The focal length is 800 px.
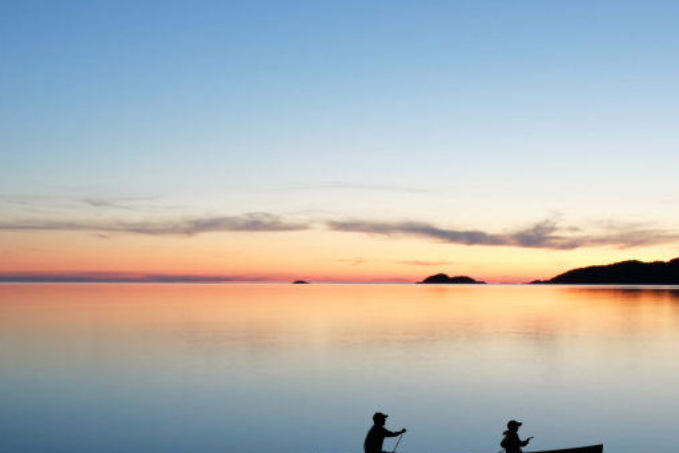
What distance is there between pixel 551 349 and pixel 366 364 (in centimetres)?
2091

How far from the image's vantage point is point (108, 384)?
146 ft

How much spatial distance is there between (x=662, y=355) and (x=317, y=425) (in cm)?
4100

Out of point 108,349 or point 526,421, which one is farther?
point 108,349

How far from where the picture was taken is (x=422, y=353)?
65.4 m

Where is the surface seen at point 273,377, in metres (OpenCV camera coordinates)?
(-4.17, 9.43, 49.11)

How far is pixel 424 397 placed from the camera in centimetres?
4296

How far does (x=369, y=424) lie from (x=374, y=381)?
42.1ft

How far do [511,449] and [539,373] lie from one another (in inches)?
1203

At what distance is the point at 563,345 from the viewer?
74515 mm

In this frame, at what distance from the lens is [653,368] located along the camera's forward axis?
2257 inches

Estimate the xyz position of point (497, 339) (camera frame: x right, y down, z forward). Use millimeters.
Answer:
(15349, 11260, 81208)

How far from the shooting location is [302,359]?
2352 inches

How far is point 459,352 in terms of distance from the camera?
66939mm

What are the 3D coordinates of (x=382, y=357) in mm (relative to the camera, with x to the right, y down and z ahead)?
(3171, 10181, 62040)

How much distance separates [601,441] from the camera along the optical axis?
108 feet

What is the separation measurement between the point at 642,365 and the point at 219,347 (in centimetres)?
3277

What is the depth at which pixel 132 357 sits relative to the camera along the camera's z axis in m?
57.9

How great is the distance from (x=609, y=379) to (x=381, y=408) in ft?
61.8
